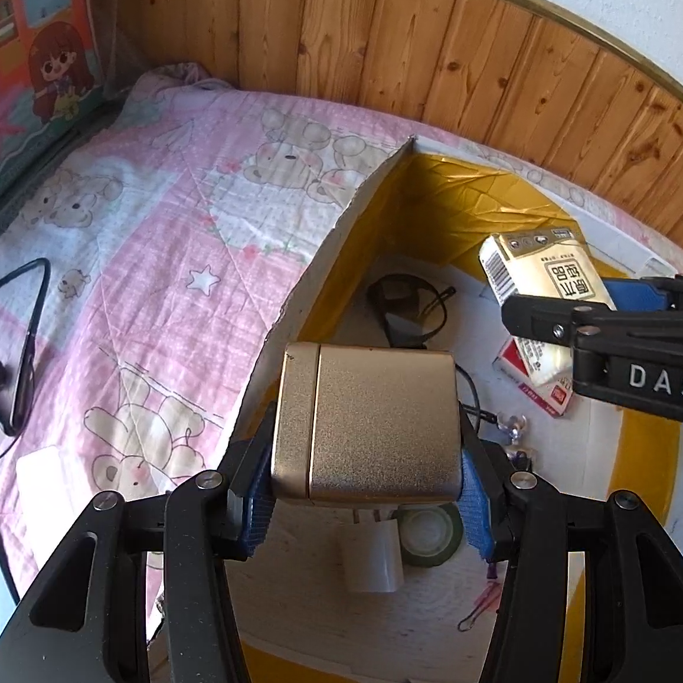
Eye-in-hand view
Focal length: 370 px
| closer one (the gold metal box at (369, 427), the tape roll at (428, 533)) | The gold metal box. |
| the gold metal box at (369, 427) measured width | 5.1 centimeters. |
